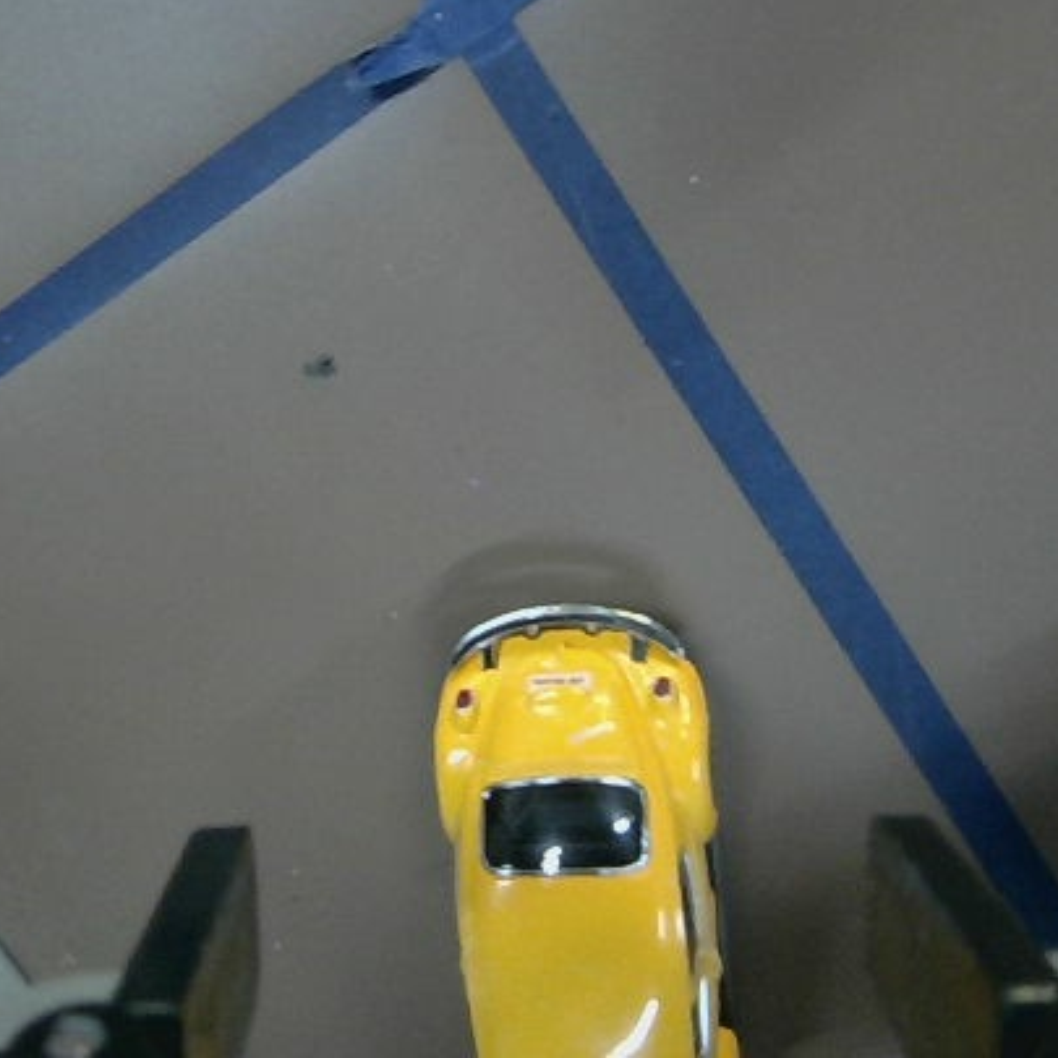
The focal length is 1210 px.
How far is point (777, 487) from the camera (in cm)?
21.0
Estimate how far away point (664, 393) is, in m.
0.209
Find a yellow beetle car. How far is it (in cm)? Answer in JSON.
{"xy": [573, 719], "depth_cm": 19.9}
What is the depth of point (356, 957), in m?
0.244
